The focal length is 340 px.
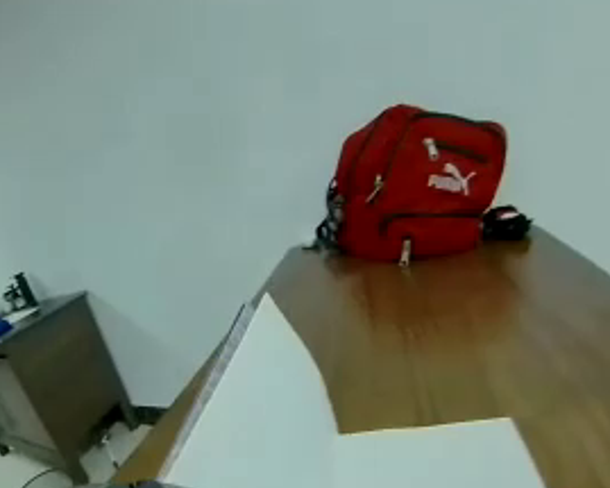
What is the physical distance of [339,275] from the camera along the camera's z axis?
74.3cm

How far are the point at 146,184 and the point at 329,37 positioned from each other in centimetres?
68.6

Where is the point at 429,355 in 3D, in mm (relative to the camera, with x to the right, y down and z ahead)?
(146, 117, 402)

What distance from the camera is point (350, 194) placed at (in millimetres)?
813

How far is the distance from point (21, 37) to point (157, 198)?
87.7 cm

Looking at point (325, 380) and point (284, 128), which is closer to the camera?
point (325, 380)

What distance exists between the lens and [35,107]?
40.77 inches

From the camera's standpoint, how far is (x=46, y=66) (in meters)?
0.995

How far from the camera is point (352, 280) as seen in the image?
699 millimetres

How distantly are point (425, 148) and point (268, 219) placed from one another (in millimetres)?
475

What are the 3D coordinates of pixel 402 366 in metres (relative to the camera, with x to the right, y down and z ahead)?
(0.113, 0.128, 0.390)

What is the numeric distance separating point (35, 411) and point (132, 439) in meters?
0.545

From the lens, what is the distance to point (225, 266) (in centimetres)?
109.7

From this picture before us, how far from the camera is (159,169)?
1047 millimetres

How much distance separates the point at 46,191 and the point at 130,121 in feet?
1.630

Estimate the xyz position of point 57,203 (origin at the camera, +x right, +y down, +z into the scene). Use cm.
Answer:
(-93.0, -21.0, 112.6)

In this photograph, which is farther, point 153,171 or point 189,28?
point 153,171

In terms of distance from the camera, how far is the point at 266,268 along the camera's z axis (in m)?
1.079

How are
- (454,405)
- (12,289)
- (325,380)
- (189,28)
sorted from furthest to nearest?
(12,289), (189,28), (325,380), (454,405)

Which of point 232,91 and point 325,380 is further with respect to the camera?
point 232,91

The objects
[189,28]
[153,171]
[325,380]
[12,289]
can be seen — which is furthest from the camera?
[12,289]

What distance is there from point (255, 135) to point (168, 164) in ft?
0.944

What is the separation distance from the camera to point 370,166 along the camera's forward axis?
77.9 centimetres
